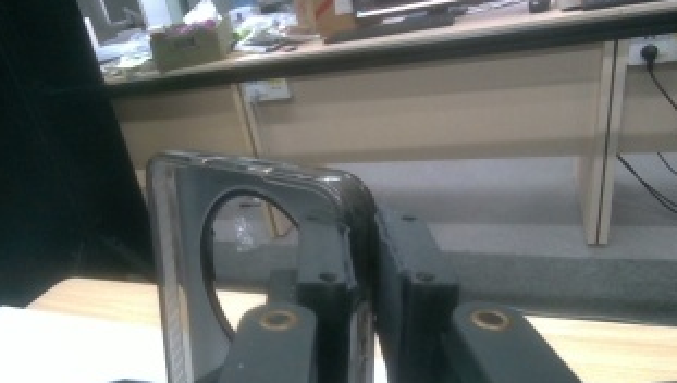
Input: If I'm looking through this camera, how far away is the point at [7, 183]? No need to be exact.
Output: approx. 1.4 meters
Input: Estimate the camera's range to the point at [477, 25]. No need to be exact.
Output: approx. 1.5 meters
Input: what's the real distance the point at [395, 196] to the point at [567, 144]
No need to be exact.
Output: approx. 0.8 meters
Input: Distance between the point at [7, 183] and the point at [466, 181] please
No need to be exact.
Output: approx. 1.8 meters
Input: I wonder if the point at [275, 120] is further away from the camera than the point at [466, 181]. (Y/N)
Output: N
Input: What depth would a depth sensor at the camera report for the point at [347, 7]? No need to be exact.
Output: approx. 1.8 meters
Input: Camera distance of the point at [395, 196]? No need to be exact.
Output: approx. 2.2 meters
